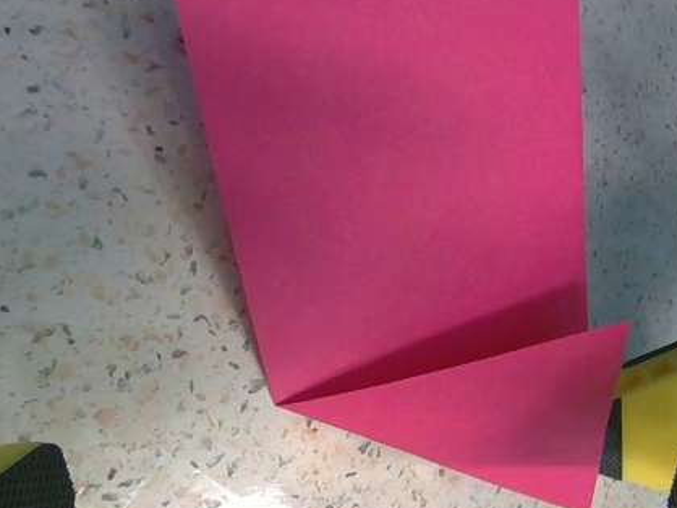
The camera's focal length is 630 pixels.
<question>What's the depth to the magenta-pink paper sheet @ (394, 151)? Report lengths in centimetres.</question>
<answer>13.9 centimetres</answer>
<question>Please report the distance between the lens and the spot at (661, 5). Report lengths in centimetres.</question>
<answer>26.7 centimetres</answer>
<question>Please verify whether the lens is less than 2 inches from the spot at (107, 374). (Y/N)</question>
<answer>N</answer>
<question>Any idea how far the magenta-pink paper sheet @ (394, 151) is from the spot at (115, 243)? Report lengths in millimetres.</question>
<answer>62 millimetres</answer>
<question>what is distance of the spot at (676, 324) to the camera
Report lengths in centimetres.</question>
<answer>27.0 centimetres</answer>
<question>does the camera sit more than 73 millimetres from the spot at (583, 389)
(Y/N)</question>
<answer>Y</answer>
